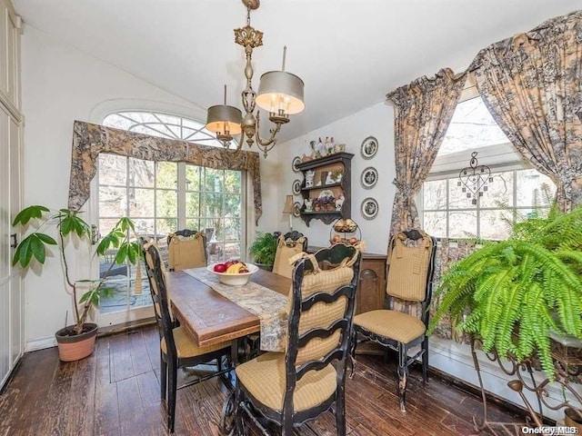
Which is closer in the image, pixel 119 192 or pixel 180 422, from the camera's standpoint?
pixel 180 422

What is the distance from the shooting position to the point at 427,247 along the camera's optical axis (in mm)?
2143

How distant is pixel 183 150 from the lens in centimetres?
339

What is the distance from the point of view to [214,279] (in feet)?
7.11

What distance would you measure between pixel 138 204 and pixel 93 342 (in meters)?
1.56

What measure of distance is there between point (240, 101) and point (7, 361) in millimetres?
3334

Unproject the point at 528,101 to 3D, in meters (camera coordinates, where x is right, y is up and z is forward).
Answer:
(1.59, 0.78, 1.75)

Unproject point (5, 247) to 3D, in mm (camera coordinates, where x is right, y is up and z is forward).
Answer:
(-2319, -240, 2123)

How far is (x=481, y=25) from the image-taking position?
1842 millimetres

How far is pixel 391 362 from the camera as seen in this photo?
2.41m

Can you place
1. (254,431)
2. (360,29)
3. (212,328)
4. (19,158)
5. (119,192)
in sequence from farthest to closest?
(119,192) → (19,158) → (360,29) → (254,431) → (212,328)

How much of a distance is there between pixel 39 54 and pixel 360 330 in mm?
4128

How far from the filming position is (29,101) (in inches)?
103

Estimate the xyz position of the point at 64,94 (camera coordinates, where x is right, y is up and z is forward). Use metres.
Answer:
(-2.42, 1.32, 2.80)

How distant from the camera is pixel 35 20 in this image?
2.54 meters

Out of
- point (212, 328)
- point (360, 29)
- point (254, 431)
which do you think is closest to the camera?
point (212, 328)

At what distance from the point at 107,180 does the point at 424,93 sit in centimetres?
349

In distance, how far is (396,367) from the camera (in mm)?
2348

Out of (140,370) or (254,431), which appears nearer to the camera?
(254,431)

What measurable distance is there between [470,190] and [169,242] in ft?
9.66

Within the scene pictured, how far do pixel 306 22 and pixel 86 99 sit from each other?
2.54 meters

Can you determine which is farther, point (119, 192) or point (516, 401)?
point (119, 192)

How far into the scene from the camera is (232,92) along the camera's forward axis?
3154 mm
